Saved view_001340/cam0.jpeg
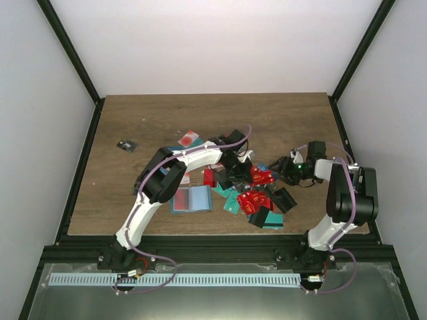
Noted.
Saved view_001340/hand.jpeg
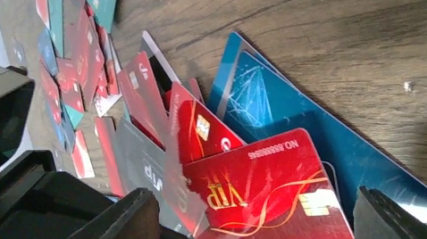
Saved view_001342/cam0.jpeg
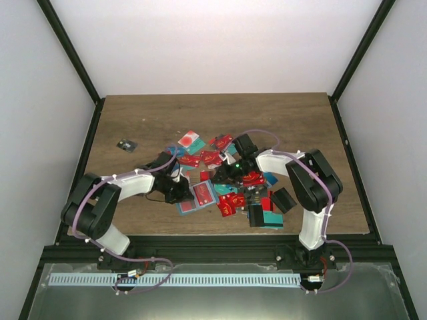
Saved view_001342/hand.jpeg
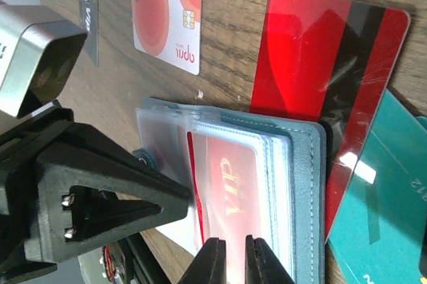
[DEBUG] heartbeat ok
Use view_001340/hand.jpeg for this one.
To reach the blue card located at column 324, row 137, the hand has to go right.
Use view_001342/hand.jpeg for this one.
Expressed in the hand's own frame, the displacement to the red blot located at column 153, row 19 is 51 mm left, 60 mm up and 134 mm forward.
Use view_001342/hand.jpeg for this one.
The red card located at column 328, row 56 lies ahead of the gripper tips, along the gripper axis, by 32 mm.
